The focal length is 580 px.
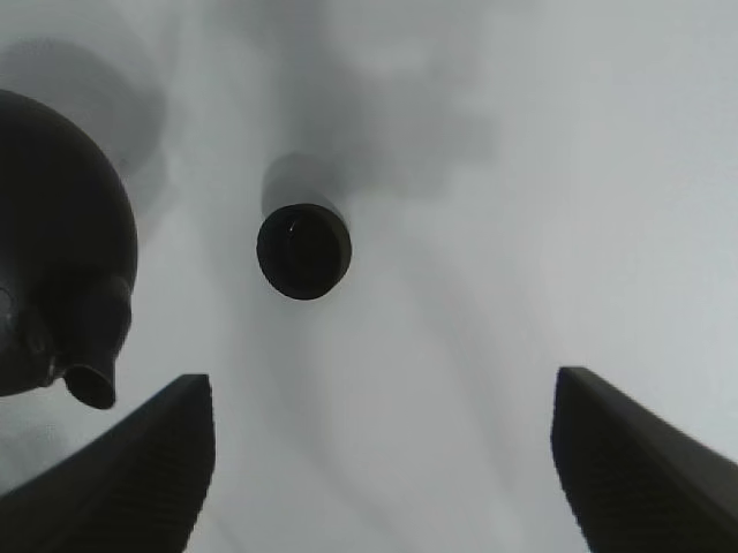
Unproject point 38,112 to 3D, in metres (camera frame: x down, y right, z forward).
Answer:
(-0.065, -0.148, 0.261)

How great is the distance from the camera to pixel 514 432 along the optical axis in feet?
0.350

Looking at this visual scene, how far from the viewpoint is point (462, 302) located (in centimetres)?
30.2

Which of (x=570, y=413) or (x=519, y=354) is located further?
(x=519, y=354)

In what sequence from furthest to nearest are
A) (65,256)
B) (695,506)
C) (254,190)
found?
1. (254,190)
2. (65,256)
3. (695,506)

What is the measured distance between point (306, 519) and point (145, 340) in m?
0.152

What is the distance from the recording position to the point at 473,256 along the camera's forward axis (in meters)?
0.296

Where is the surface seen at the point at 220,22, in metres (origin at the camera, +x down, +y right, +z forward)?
(-0.126, -0.080, 0.312)

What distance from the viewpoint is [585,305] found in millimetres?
283

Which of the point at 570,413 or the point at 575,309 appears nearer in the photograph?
the point at 570,413

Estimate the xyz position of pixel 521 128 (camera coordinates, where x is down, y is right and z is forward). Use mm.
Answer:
(-61, 72, 275)

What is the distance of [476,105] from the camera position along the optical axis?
279 millimetres

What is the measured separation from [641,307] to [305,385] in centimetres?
18.8

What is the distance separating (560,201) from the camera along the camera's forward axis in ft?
0.908

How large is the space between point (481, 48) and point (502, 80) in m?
0.018

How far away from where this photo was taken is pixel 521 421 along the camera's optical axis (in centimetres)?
10.3

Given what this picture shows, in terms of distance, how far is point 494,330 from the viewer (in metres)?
0.300

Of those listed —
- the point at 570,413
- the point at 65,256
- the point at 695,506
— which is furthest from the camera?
the point at 65,256

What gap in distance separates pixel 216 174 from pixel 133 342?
0.131 metres

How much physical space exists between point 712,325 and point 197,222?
27.5cm

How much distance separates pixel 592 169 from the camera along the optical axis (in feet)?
0.885

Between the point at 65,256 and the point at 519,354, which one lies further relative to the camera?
the point at 519,354
